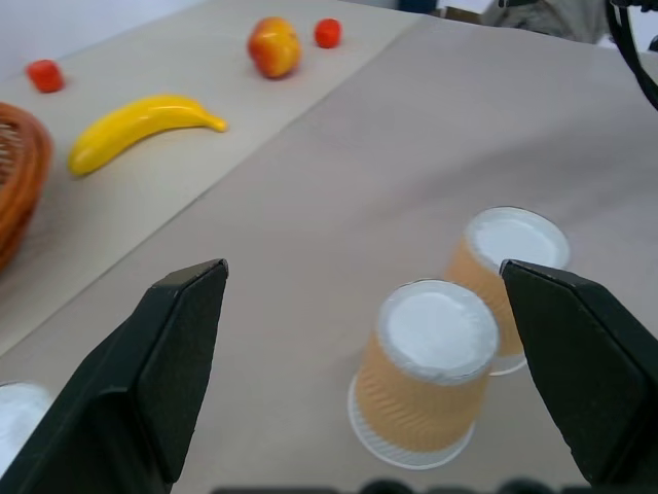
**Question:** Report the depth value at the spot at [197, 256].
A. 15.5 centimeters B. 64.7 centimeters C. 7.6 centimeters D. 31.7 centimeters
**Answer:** D. 31.7 centimeters

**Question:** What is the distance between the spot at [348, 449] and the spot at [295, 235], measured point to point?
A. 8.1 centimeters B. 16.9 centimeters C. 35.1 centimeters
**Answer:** B. 16.9 centimeters

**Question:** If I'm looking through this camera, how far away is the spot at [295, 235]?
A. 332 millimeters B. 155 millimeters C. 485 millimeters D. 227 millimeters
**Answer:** A. 332 millimeters

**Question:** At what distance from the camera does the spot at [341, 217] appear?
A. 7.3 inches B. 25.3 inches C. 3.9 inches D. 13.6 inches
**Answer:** D. 13.6 inches

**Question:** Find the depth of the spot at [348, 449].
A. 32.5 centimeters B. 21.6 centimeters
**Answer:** B. 21.6 centimeters

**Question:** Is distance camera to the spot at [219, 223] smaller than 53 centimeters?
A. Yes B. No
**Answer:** A. Yes

